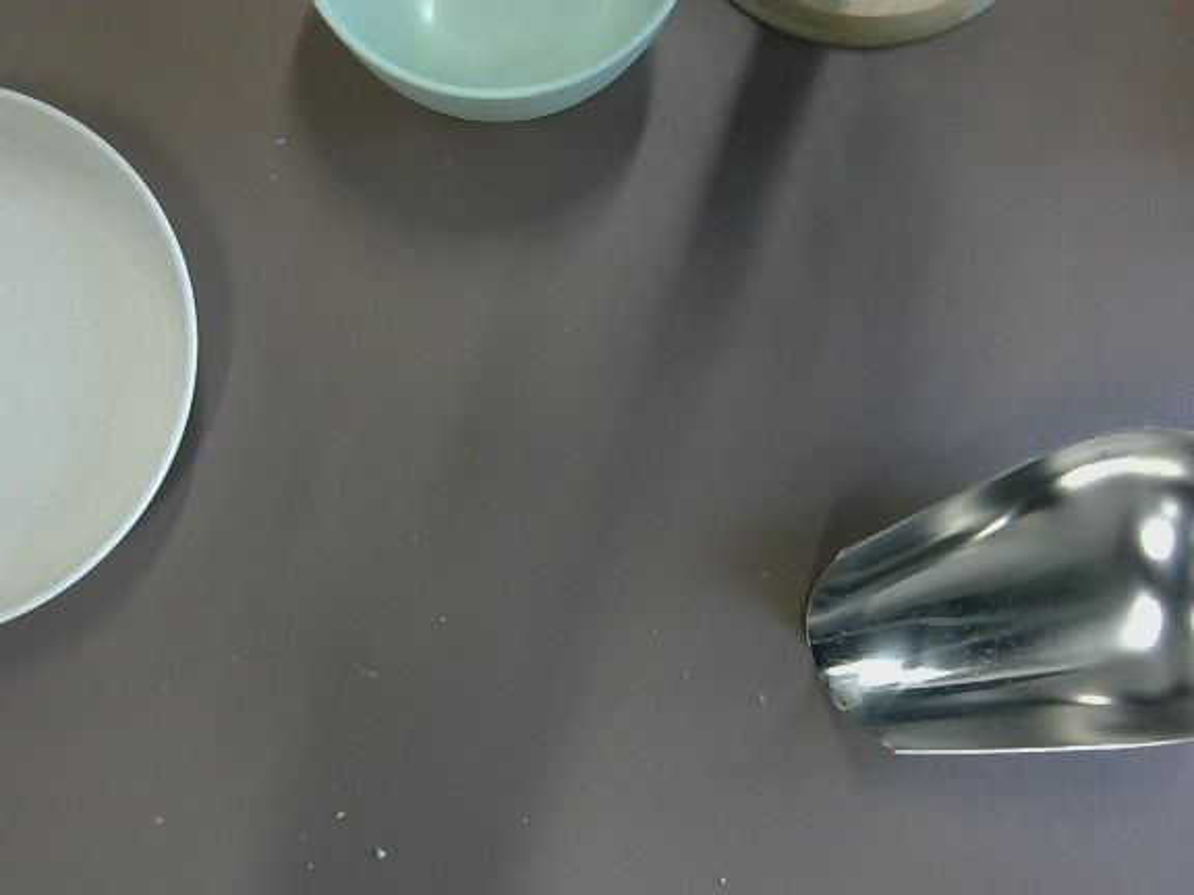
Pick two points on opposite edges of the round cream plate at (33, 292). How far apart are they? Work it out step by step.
Physical span ≈ 18.2 cm
Edges: (33, 100), (33, 610)
Span in the image = 610 - 100 = 510 px
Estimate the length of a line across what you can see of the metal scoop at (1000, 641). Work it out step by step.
Physical span ≈ 9.5 cm
Edges: (1000, 473), (1000, 753)
Span in the image = 753 - 473 = 280 px
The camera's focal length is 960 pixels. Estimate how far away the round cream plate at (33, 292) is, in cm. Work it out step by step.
Depth = focal length × physical span / span in the image = 960 × 18.2 / 510 = 34.3 cm
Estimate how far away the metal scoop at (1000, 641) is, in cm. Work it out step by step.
Depth = focal length × physical span / span in the image = 960 × 9.5 / 280 = 32.6 cm
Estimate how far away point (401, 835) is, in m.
0.336
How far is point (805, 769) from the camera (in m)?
0.335
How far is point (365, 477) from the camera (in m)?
0.349
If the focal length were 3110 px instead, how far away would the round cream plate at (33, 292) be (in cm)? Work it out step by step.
Depth = focal length × physical span / span in the image = 3110 × 18.2 / 510 = 111.0 cm
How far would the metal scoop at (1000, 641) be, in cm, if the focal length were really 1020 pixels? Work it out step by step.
Depth = focal length × physical span / span in the image = 1020 × 9.5 / 280 = 34.6 cm
